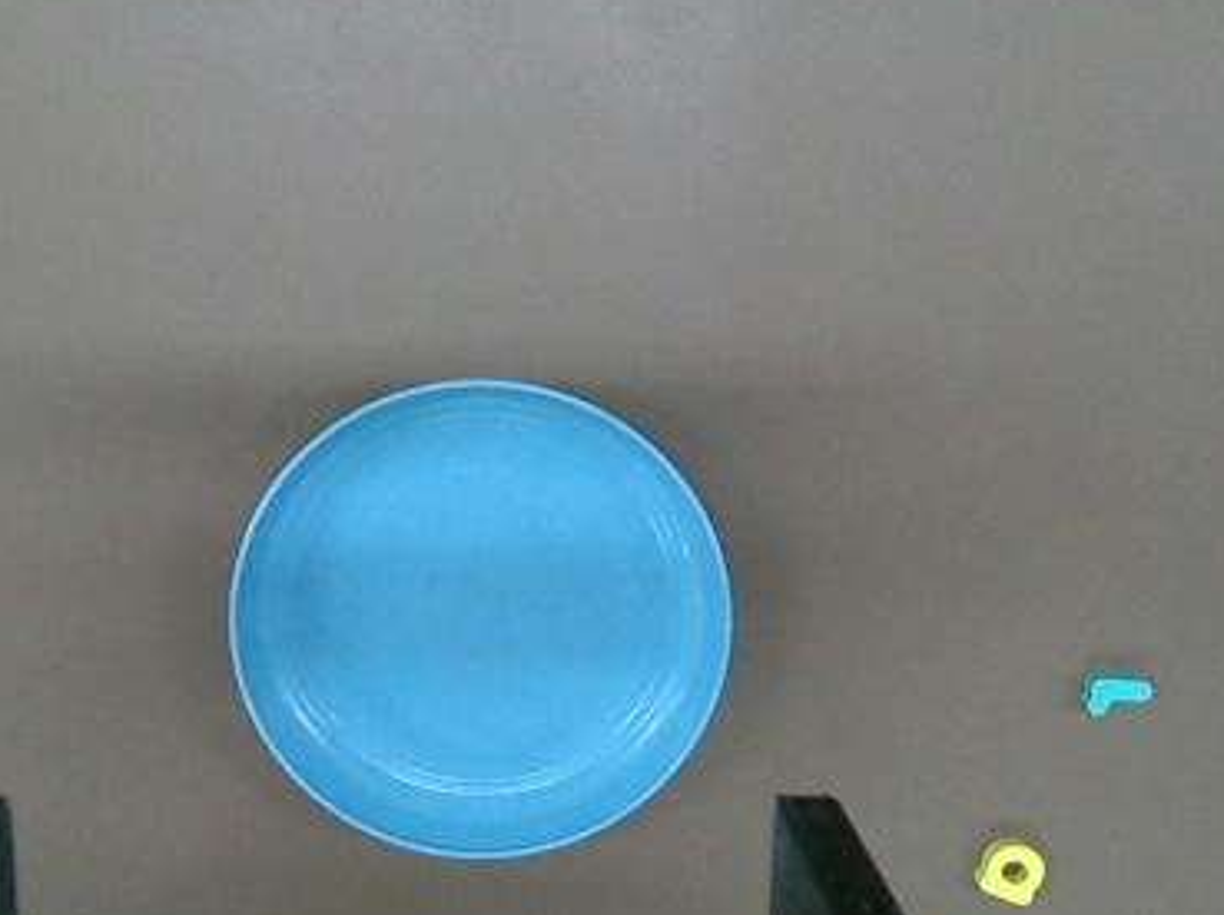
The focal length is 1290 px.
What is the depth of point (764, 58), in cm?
49.6
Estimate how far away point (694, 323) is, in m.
0.512
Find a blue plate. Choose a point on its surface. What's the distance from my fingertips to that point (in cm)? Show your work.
Where the fingertips would meet: pixel (397, 825), depth ≈ 16.4 cm
Blue plate: pixel (479, 581), depth ≈ 52.5 cm
Ahead = object depth - fingertip depth = 52.5 - 16.4 = 36.1 cm
Right of the fingertips ≈ 1.1 cm
Down from the fingertips ≈ 3.7 cm
Total distance = √(ahead² + right² + down²) = √(36.1² + 1.1² + 3.7²) = 36.3 cm
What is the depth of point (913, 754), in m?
0.537
